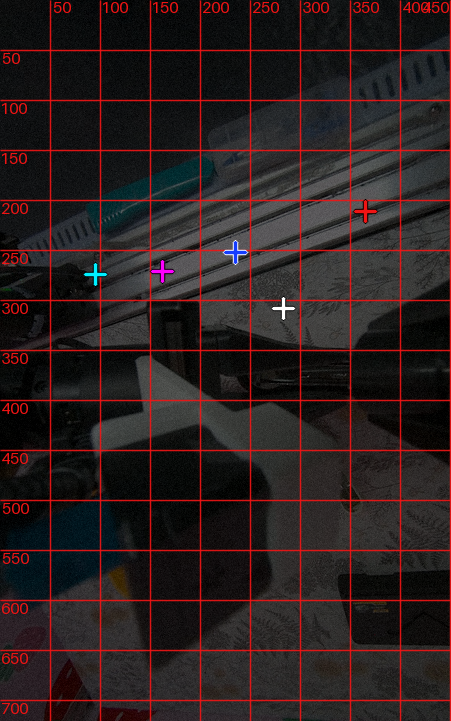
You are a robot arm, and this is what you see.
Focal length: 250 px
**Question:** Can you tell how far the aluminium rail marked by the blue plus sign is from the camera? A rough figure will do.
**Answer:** ~0.29 m

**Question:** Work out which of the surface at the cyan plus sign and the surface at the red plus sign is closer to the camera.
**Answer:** The surface at the red plus sign

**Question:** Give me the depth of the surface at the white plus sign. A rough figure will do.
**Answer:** ~0.29 m

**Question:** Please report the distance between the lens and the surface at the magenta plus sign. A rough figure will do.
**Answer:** ~0.31 m

